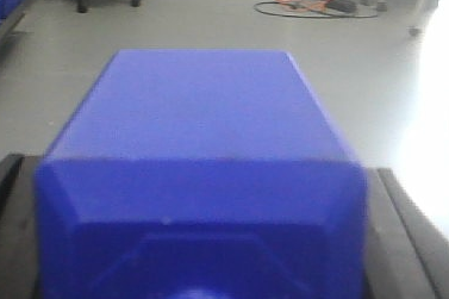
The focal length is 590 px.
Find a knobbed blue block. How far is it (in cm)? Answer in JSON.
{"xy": [203, 232], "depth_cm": 7.0}
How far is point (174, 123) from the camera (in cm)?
8.8
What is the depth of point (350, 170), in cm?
7.7
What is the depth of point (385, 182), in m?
0.11
